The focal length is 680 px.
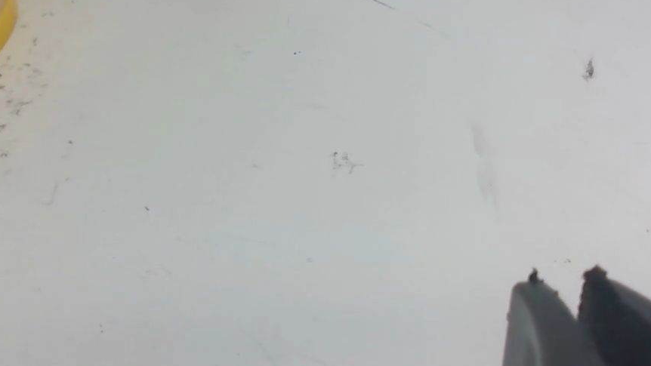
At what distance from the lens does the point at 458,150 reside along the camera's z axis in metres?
0.32

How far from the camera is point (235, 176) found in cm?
30.7

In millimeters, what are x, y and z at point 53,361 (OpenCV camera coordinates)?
(-96, 63, 241)

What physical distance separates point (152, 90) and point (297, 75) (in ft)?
0.25

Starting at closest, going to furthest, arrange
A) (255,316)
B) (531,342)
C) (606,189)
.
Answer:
1. (531,342)
2. (255,316)
3. (606,189)

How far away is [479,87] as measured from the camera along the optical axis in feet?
1.17

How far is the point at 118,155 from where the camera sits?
0.32 m

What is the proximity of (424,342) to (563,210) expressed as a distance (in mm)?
92

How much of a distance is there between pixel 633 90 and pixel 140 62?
257 millimetres

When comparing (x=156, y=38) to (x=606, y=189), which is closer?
(x=606, y=189)

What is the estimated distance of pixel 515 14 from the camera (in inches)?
15.92

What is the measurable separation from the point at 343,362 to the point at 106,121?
0.565 ft

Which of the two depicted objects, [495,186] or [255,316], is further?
[495,186]

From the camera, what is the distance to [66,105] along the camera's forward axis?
1.121 ft

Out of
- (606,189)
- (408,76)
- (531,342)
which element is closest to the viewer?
(531,342)

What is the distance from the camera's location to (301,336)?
0.25m

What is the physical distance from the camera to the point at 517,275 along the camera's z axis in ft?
0.89

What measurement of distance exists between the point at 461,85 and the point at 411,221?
0.328 feet

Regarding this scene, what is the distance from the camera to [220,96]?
34.8 cm

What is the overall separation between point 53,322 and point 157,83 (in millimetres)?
147

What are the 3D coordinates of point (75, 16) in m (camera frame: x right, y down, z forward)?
(-0.148, -0.099, 0.399)

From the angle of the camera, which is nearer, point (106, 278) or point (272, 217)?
point (106, 278)

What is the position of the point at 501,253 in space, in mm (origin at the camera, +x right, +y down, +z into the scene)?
(70, 28, 278)
